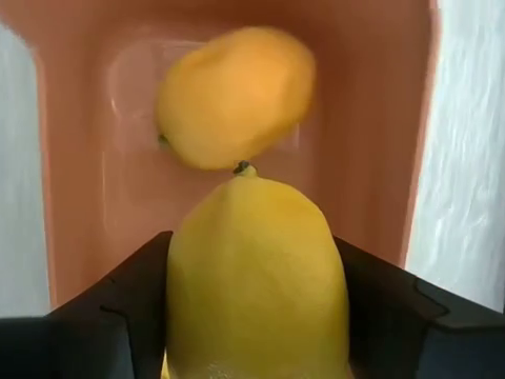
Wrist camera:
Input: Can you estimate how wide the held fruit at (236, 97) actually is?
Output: 51 mm.
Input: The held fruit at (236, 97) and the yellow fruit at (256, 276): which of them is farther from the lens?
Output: The held fruit.
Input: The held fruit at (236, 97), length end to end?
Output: 73 mm.
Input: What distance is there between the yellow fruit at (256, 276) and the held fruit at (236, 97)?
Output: 84 mm.
